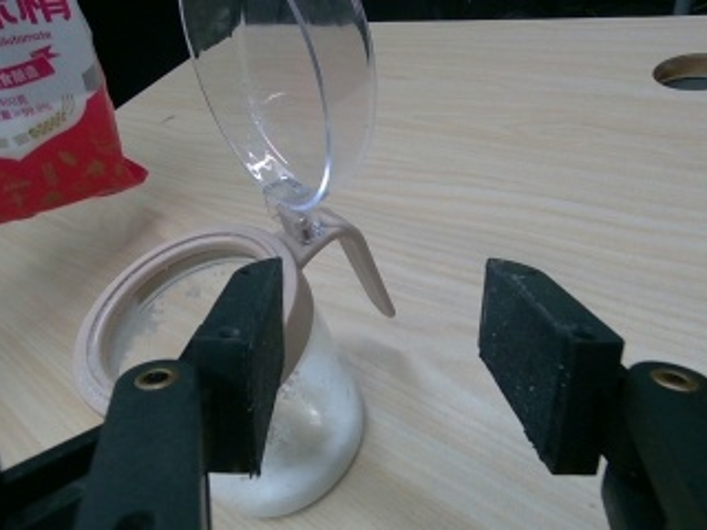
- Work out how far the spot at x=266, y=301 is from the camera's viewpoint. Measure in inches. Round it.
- About 3in from the camera.
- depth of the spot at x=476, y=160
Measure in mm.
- 318mm.
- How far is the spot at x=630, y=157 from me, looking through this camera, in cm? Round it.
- Roughly 28cm.
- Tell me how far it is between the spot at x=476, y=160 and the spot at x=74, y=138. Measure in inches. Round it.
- About 10in apart.
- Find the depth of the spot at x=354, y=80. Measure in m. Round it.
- I'd say 0.11m.
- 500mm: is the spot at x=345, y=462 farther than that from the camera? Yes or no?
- No.
